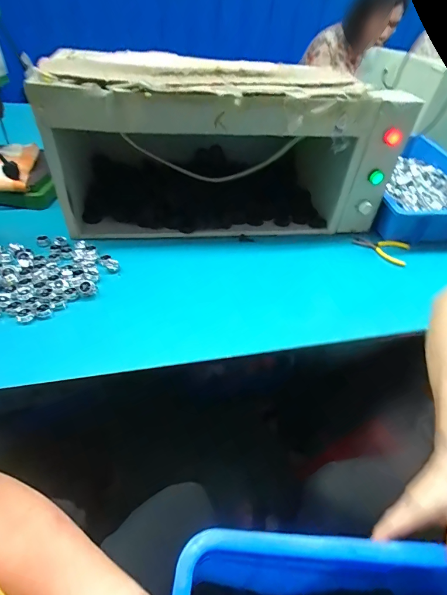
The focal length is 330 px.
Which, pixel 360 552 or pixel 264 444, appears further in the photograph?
pixel 264 444

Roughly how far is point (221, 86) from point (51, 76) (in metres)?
0.342

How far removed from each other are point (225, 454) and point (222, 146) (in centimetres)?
95.8

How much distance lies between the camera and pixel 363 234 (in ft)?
2.588

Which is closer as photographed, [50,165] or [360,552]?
[360,552]

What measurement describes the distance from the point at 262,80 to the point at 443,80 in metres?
0.791

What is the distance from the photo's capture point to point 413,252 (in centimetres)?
76.9

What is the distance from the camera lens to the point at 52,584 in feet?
0.865

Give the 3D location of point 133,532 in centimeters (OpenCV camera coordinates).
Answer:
(-13.5, 35.3, 49.2)

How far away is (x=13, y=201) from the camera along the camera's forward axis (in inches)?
33.87

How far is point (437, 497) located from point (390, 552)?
0.086 meters

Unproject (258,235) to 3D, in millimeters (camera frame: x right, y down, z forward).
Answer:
(79, -142, 746)

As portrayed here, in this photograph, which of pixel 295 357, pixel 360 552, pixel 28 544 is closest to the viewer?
pixel 28 544

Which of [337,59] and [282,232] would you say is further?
[337,59]

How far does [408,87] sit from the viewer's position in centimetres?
104.4

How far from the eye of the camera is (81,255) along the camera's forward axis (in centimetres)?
65.3

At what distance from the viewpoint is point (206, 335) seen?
76.4 cm

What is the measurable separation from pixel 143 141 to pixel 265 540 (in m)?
0.712

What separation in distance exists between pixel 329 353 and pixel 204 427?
1.574 feet

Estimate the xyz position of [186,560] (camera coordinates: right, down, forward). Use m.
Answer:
(-0.039, 0.283, 0.354)

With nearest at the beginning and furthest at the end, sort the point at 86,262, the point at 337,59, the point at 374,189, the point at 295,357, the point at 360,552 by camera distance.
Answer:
the point at 360,552 < the point at 86,262 < the point at 374,189 < the point at 295,357 < the point at 337,59

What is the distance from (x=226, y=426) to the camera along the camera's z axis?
1.109 meters

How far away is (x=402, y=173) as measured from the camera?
932mm
